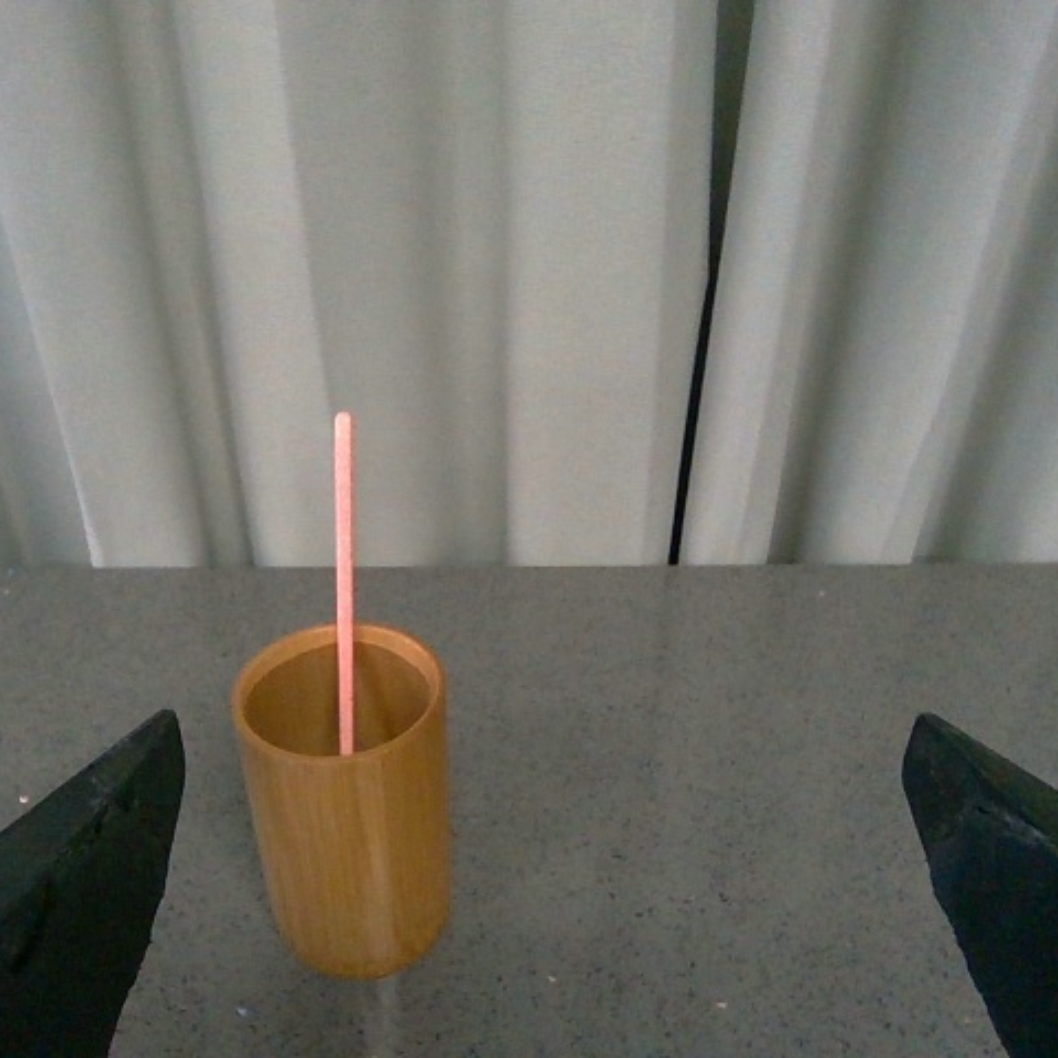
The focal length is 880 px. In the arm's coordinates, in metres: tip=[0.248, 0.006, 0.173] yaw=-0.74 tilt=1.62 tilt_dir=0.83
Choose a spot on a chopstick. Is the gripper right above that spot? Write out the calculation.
Chopstick: pixel (342, 571)
Spot straight below the gripper: below the image
Gap right in the image ≈ -0.058 m
Gap up in the image ≈ 0.233 m
Image right, in the arm's axes = (cos(yaw), sin(yaw)) = (cos(-0.74), sin(-0.74)) = (0.738, -0.674)
Image up, in the arm's axes = (-sin(yaw), cos(yaw)) = (0.674, 0.738)
Move = gap right * image right + gap up * image up = -0.058 * (0.738, -0.674) + 0.233 * (0.674, 0.738) = (0.114, 0.211) m
Goal = tip + move = (0.248, 0.006) + (0.114, 0.211) = (0.362, 0.217) m
Distance to move = sqrt(0.114^2 + 0.211^2) = 0.240 m
Lined up (within 0.02 m)? 0.240 >= 0.02, so no
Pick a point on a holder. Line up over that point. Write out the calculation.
Holder: pixel (342, 847)
Spot straight below the gripper: below the image
Gap right in the image ≈ -0.055 m
Gap up in the image ≈ 0.155 m
Image right, in the arm's axes = (cos(yaw), sin(yaw)) = (cos(-0.74), sin(-0.74)) = (0.738, -0.674)
Image up, in the arm's axes = (-sin(yaw), cos(yaw)) = (0.674, 0.738)
Move = gap right * image right + gap up * image up = -0.055 * (0.738, -0.674) + 0.155 * (0.674, 0.738) = (0.064, 0.151) m
Goal = tip + move = (0.248, 0.006) + (0.064, 0.151) = (0.312, 0.157) m
Distance to move = sqrt(0.064^2 + 0.151^2) = 0.164 m
Lined up to begin with (within 0.02 m)? 0.164 >= 0.02, so no
